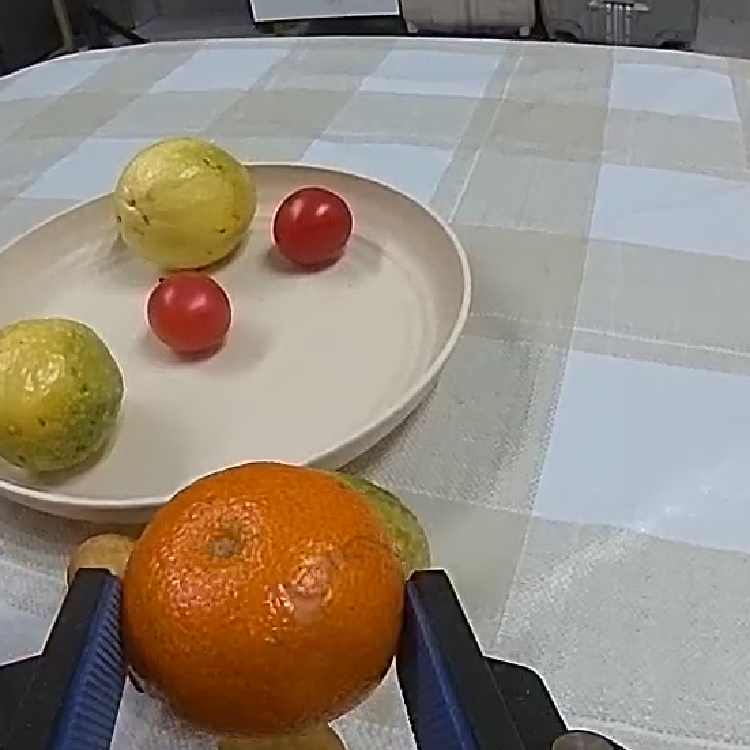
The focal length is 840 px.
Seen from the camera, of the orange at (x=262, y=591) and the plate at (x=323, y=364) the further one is the plate.
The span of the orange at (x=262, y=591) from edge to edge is 0.039m.
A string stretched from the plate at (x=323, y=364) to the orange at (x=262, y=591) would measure 0.187m.
